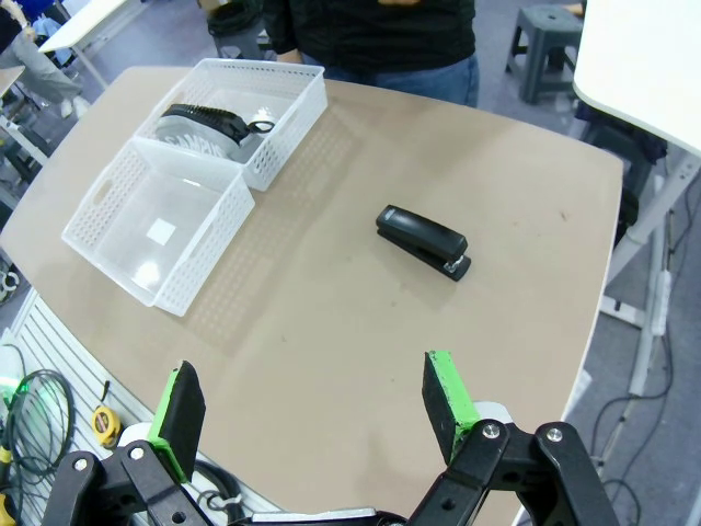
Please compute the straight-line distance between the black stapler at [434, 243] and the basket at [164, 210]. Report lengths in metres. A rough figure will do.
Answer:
0.43m.
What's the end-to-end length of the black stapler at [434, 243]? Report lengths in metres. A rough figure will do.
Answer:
0.12m.
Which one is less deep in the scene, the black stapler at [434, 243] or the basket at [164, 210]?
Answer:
The black stapler.
